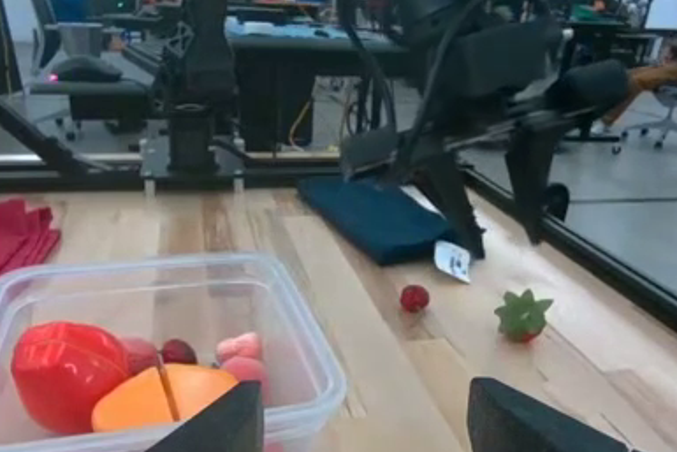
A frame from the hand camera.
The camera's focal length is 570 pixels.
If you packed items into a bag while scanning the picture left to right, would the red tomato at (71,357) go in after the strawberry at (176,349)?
no
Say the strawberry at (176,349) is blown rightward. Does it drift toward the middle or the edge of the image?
the middle
